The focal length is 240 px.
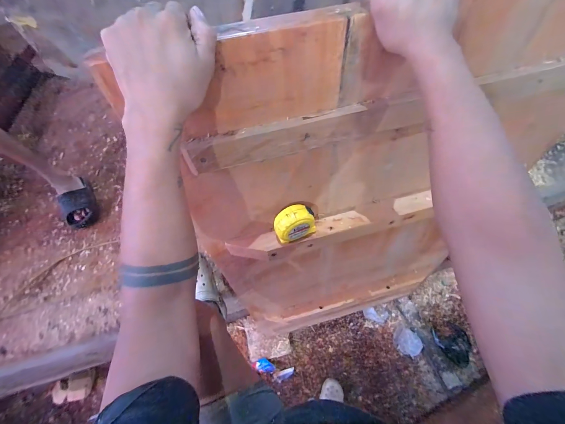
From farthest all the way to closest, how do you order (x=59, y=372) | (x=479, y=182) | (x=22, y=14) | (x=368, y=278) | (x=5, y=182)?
(x=5, y=182) → (x=59, y=372) → (x=368, y=278) → (x=22, y=14) → (x=479, y=182)

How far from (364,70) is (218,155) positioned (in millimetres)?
213

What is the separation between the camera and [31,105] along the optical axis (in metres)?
1.54

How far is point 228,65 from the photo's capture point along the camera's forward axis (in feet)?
0.84

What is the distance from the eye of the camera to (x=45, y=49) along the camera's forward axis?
1.125ft

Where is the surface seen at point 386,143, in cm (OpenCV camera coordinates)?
(17.4, -11.5, 40.1)

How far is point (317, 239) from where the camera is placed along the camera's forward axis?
492 millimetres

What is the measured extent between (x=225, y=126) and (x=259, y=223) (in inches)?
8.59

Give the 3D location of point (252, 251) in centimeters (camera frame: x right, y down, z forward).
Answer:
(-6.1, 7.9, 48.0)

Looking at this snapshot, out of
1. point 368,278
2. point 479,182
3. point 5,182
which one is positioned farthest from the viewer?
point 5,182

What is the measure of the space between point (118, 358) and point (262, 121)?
30.9 centimetres

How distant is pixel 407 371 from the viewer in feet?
3.92

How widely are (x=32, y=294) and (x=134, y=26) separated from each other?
1102mm

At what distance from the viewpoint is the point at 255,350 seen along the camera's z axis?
3.898 feet

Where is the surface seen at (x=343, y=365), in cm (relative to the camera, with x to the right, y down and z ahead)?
(31.8, 79.4, 123.5)

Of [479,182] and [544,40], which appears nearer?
[479,182]

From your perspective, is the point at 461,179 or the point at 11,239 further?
the point at 11,239

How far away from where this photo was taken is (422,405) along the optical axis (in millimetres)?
1116

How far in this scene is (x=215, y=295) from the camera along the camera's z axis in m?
0.72

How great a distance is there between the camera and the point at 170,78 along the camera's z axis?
21.3cm

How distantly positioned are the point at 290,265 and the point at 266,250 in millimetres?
195

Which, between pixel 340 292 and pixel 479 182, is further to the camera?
pixel 340 292

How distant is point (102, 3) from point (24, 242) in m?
1.14
